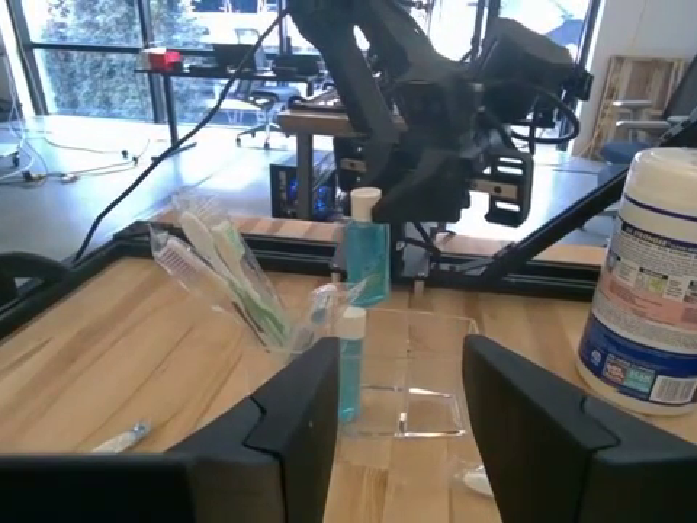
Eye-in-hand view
The arm's lateral step to align the jaws with the white cap near (365, 196) is 1 cm to the left.
Measured along the approach axis, the fingertips are short of the white cap near (365, 196) by 25 cm.
